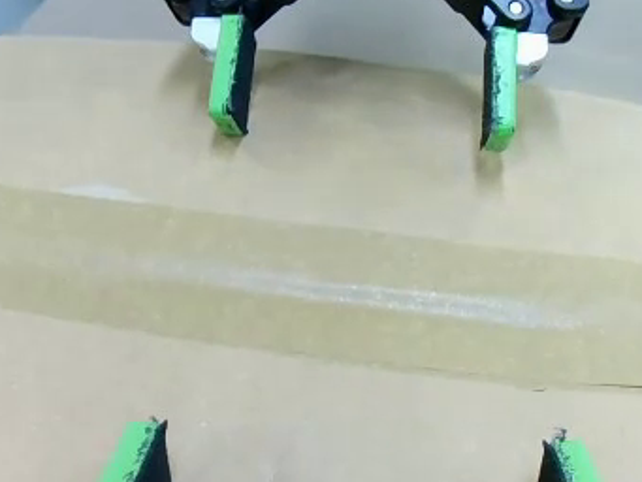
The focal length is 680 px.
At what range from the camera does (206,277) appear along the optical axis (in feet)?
0.65

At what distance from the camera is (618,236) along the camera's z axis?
0.21 m

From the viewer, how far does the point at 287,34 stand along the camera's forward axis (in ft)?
1.64

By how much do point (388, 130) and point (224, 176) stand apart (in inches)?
2.45

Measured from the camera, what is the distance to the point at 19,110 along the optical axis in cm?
25.1

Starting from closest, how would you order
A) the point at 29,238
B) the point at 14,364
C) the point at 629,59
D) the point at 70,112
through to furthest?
1. the point at 14,364
2. the point at 29,238
3. the point at 70,112
4. the point at 629,59

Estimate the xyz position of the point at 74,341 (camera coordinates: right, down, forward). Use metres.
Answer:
(-0.068, 0.027, 0.179)

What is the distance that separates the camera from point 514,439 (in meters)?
0.16

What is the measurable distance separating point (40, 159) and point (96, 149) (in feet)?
0.07

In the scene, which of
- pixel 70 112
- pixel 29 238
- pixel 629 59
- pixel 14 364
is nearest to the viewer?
pixel 14 364

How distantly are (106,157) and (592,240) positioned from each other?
6.60 inches

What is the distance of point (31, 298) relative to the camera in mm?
189

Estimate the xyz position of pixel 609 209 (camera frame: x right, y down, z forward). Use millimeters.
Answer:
(99, -12, 221)

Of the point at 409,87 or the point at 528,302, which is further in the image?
the point at 409,87

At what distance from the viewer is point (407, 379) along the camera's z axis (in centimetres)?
17.4

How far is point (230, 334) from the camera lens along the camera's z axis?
0.18 meters

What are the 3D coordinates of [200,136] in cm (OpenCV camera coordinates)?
(-4.3, -3.8, 24.0)

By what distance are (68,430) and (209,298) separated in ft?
0.18

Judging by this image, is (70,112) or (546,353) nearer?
(546,353)

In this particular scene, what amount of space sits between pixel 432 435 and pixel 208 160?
0.12m

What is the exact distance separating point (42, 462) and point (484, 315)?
0.13 meters

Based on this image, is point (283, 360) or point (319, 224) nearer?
point (283, 360)

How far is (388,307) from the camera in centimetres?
19.0
